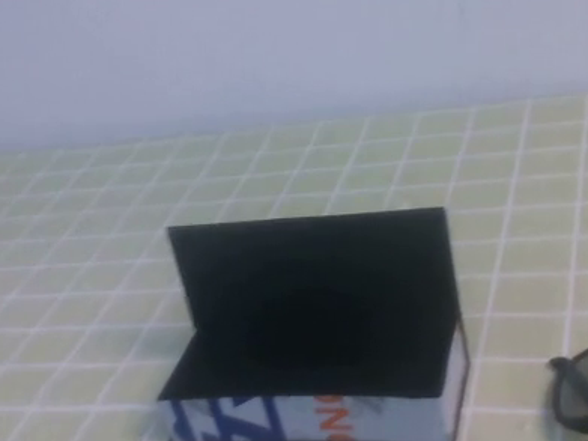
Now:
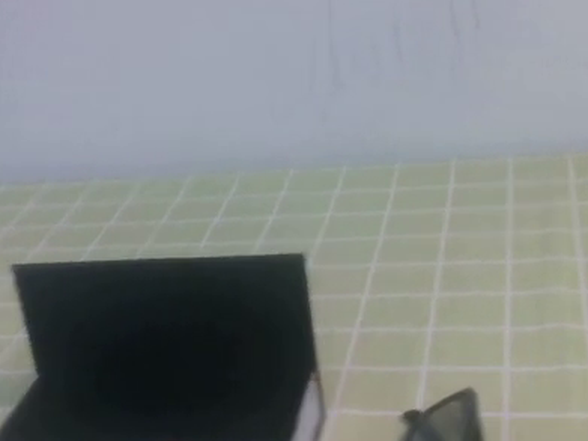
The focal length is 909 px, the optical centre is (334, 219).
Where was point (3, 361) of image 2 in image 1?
[161, 315]
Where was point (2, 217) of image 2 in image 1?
[144, 173]
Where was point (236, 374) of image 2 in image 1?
[383, 326]
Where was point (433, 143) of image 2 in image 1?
[565, 76]
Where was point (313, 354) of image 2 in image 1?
[457, 305]
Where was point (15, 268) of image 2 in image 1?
[170, 231]
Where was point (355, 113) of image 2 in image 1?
[482, 50]
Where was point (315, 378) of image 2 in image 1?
[459, 328]
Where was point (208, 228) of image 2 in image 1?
[340, 176]
